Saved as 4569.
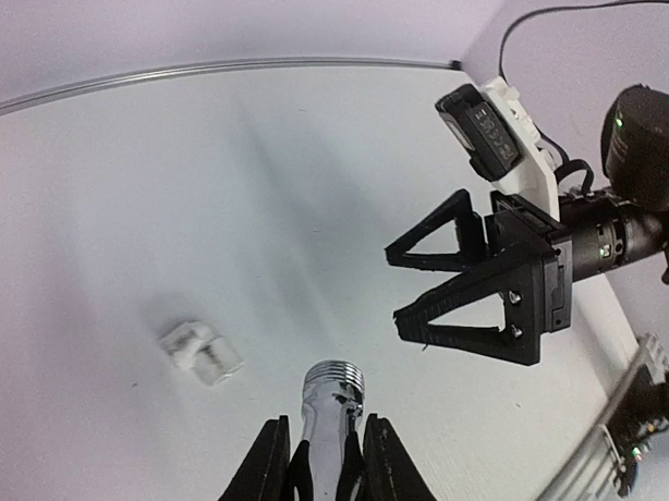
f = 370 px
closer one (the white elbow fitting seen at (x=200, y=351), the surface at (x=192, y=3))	white elbow fitting seen at (x=200, y=351)
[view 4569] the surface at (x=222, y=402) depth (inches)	11.5
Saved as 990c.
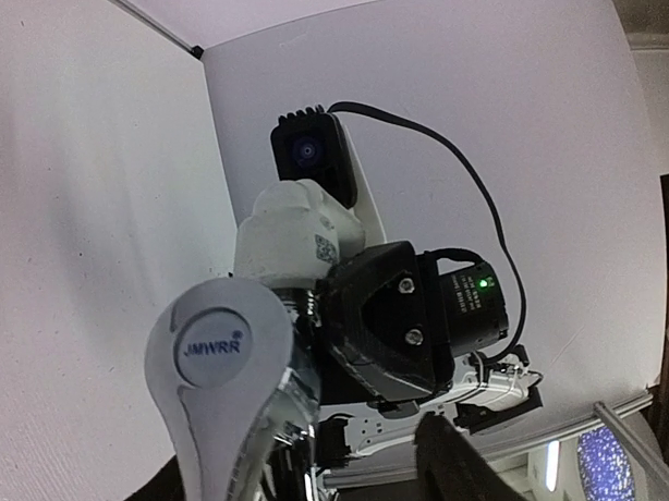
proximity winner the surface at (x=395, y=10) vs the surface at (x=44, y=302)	surface at (x=44, y=302)
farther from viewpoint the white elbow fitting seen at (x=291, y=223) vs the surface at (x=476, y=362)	surface at (x=476, y=362)
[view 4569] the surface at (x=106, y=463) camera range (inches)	9.1
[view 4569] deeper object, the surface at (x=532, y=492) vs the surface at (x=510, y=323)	surface at (x=532, y=492)
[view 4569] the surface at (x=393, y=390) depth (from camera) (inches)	13.9
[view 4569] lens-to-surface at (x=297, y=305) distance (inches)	14.2
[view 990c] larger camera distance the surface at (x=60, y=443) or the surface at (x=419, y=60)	surface at (x=419, y=60)
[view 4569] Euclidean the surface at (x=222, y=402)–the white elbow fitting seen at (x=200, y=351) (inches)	2.0
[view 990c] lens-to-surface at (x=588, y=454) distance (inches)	100.0
